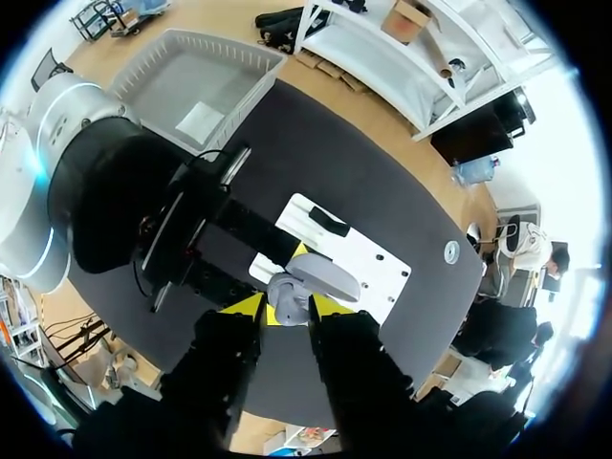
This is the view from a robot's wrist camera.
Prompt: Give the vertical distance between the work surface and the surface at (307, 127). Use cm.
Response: The surface at (307, 127) is 0.0 centimetres above the work surface.

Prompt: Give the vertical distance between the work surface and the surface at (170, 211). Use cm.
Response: The surface at (170, 211) is 22.7 centimetres above the work surface.

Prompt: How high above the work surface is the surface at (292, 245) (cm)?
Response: The surface at (292, 245) is 21.7 centimetres above the work surface.

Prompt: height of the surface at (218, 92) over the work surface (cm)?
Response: Measured up from the work surface, the surface at (218, 92) is at 0.0 centimetres.

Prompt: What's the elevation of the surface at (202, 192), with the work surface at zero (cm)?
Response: Measured up from the work surface, the surface at (202, 192) is at 22.1 centimetres.

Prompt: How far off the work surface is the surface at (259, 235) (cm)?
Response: The surface at (259, 235) is 21.3 centimetres above the work surface.

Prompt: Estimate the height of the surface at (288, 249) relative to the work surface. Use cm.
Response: Measured up from the work surface, the surface at (288, 249) is at 21.6 centimetres.

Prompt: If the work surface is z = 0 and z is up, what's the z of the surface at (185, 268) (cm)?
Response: Measured up from the work surface, the surface at (185, 268) is at 21.8 centimetres.

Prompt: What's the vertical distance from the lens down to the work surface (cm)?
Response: The camera is 33.9 centimetres above the work surface.

